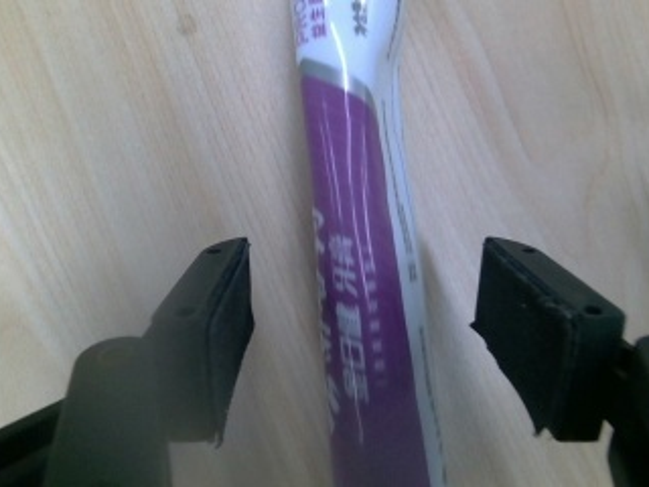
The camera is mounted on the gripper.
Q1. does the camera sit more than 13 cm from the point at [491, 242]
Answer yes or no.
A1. No

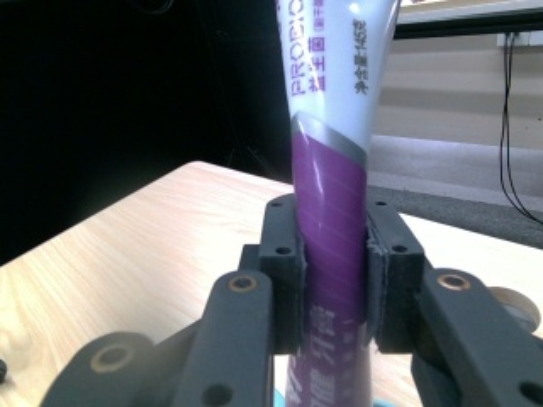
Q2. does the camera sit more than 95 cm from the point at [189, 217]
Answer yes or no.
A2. No

